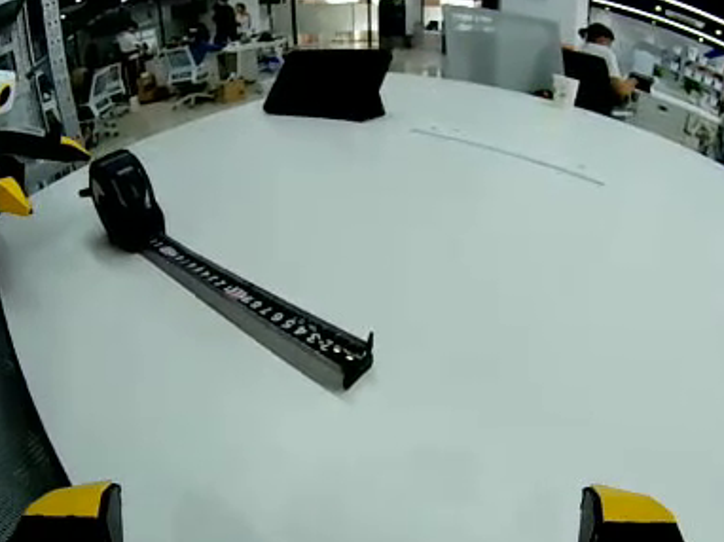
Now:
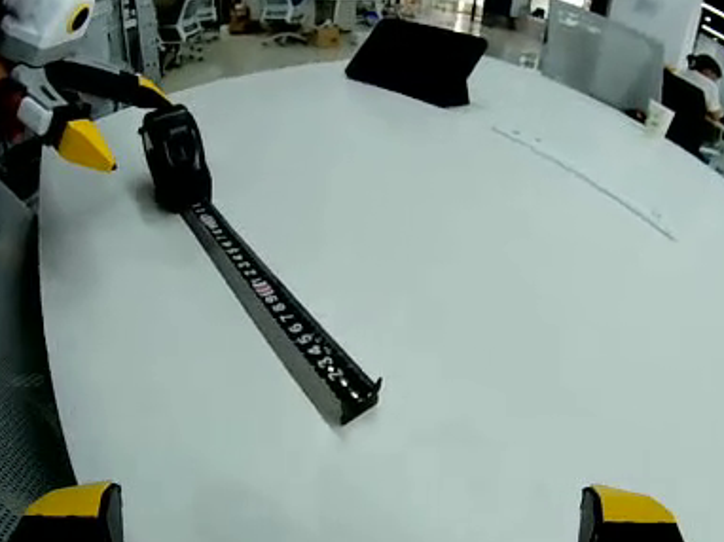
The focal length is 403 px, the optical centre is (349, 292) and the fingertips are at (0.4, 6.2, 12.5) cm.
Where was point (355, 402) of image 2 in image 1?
[352, 364]
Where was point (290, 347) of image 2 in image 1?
[275, 334]
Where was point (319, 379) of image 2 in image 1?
[312, 353]
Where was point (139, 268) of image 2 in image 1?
[106, 305]
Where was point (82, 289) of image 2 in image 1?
[52, 331]
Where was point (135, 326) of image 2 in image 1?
[116, 354]
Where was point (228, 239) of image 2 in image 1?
[191, 262]
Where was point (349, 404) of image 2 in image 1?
[347, 367]
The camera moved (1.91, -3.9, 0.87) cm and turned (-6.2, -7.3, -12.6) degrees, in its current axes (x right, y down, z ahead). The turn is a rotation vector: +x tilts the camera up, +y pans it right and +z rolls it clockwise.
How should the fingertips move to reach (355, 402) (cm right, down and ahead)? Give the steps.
Same point in image 1: (352, 364)
Lens distortion: small
Without the rotation = (352, 364) rotated by (6.2, 7.3, 12.6) degrees = (392, 325)
Shift in y = 325 - 402 = -77 px
Pixels from centre = 325 - 292 = 33 px
Depth = (focal length * move down - pixels from centre * move ahead) / shift = (403 * (-3.9) - 33 * 0.87) / (-77) = (-1571.7 - 28.71) / (-77) = -1600.41 / (-77) = 20.8 cm
Right of the camera = (x - centre x) * depth / focal length = (355 - 349) * 20.8 / 403 = 0.3 cm
Down from the camera = (y - centre y) * depth / focal length = (402 - 292) * 20.8 / 403 = 5.7 cm
From the fingertips = (right, down, depth) - fingertips = (0.3, 5.7, 20.8) - (0.4, 6.2, 12.5) = (-0.1, -0.5, 8.3) cm
Between the fingers? no
